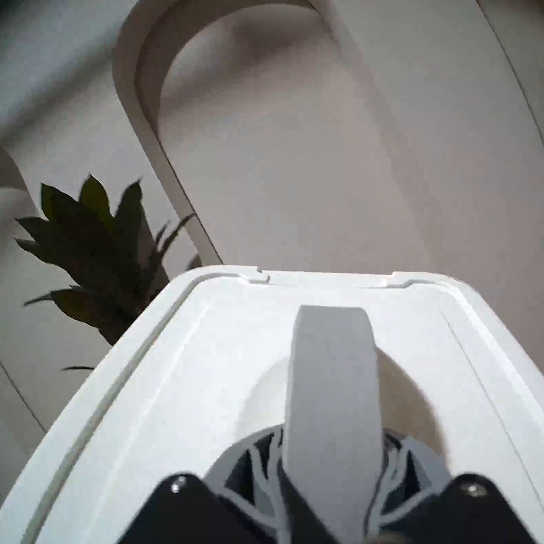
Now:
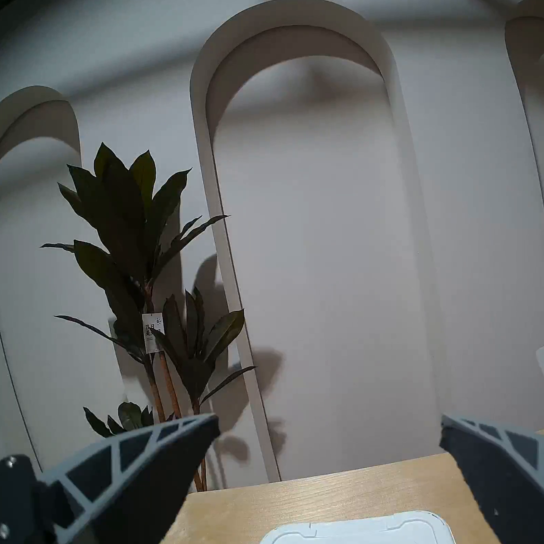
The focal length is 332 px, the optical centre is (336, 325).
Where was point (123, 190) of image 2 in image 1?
[80, 223]
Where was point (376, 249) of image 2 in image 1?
[362, 198]
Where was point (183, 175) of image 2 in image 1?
[136, 186]
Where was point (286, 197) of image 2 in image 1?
[252, 170]
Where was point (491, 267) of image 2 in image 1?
[488, 185]
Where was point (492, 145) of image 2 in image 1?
[457, 53]
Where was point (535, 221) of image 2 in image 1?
[523, 124]
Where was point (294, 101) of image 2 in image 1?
[230, 64]
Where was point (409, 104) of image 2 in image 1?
[355, 31]
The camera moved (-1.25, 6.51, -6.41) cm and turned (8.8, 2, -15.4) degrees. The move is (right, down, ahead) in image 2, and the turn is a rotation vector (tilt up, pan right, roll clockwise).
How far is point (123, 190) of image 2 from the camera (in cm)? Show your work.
In image 1: (80, 223)
Lens distortion: too large to triangulate
Depth by eye ≈ 86.5 cm
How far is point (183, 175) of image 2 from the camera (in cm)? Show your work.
In image 1: (136, 186)
Lens distortion: too large to triangulate
Depth by eye ≈ 95.3 cm
